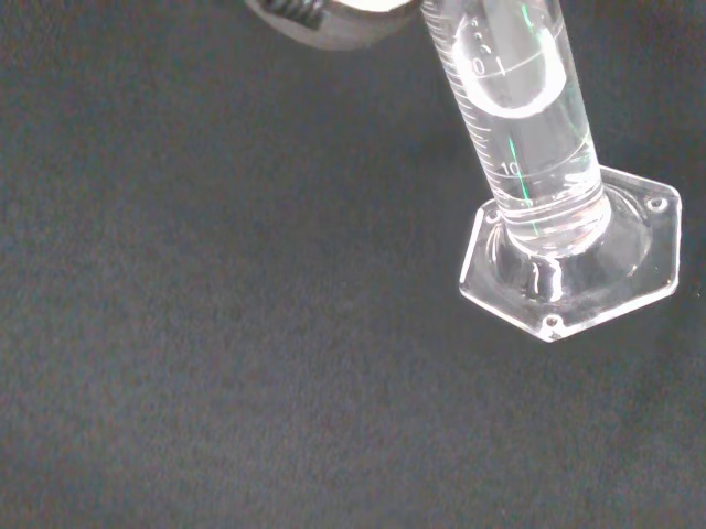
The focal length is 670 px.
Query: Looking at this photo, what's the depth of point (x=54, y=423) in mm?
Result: around 281 millimeters
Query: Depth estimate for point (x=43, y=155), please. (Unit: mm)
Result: around 273 millimeters
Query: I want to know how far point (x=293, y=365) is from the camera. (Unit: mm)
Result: around 274 millimeters
